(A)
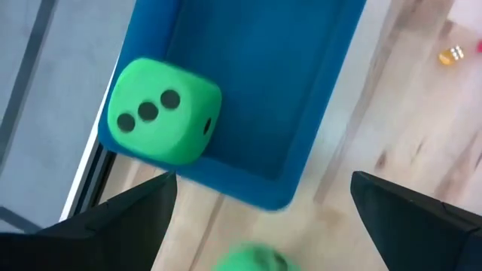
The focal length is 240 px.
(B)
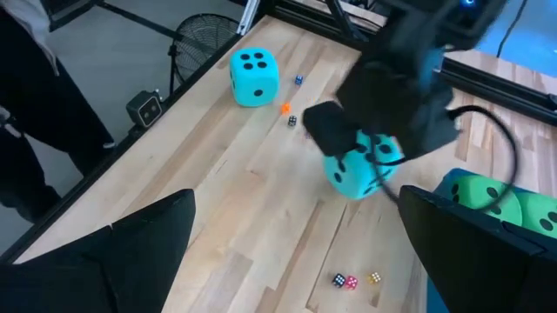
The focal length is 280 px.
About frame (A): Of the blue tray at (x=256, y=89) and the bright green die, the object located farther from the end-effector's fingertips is the blue tray.
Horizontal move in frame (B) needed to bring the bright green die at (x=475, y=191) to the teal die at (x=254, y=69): left.
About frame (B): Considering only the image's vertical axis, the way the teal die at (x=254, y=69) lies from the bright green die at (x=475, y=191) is up.
